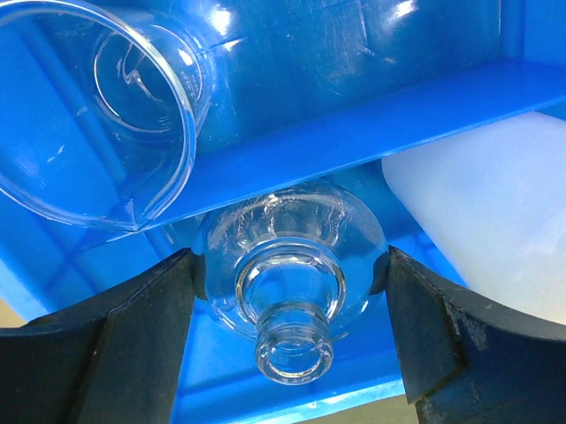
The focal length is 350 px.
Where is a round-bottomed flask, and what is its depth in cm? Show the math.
Pixel: (292, 253)
Opposite edges: (271, 192), (327, 369)
Size in pixels = sqrt((327 - 271)^2 + (369 - 192)^2) = 186 px
True size ≈ 5.8 cm
Distance from the camera = focal length * true size / size in pixels = 350 * 5.8 / 186 = 10.9 cm
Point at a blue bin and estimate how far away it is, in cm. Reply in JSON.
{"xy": [493, 65], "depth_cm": 14.3}
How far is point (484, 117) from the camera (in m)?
0.107
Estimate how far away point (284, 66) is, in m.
0.146
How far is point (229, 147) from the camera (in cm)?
16.1
